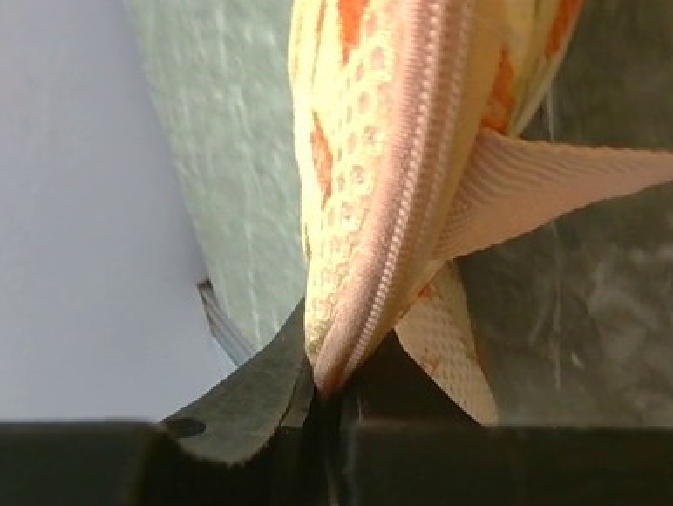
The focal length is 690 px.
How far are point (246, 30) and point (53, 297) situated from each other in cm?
45.3

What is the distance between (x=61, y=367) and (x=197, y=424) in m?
0.74

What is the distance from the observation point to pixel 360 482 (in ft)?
0.11

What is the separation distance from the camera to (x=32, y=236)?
68.0 cm

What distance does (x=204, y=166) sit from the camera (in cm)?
56.7

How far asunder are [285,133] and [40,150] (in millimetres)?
372

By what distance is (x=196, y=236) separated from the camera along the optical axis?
711 millimetres

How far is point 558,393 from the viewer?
0.807 feet

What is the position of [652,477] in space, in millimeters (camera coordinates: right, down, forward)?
(15, 10, 32)

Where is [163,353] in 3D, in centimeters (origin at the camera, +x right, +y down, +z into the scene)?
(-19.9, 11.5, 80.7)

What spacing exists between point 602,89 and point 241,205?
371 millimetres

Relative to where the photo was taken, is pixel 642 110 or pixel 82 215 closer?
pixel 642 110

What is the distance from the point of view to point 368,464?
33 mm

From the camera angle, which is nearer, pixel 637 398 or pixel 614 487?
pixel 614 487

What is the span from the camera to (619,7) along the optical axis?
15.7 cm

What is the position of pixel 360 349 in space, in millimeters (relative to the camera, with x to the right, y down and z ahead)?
(3, 13, 93)

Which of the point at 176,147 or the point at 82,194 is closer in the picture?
the point at 176,147

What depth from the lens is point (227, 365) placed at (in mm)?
816

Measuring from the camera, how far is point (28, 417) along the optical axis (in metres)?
0.75

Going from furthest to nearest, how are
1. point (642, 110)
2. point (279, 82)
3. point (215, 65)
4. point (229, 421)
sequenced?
point (215, 65) → point (279, 82) → point (642, 110) → point (229, 421)

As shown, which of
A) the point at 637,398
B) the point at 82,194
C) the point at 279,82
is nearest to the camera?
the point at 637,398

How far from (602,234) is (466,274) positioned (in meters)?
0.08

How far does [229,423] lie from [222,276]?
2.006 feet
